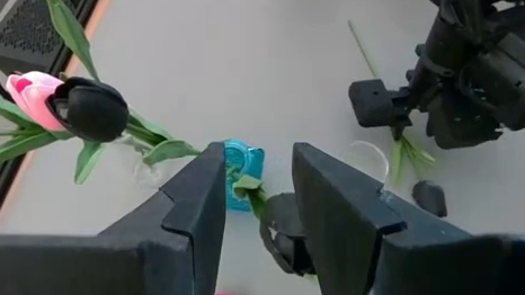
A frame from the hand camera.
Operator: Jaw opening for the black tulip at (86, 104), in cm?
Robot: Measured across, the black tulip at (86, 104) comes to 4.1 centimeters.
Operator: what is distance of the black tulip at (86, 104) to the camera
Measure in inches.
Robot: Along the camera's viewing axis, the black tulip at (86, 104) is 7.3 inches out.
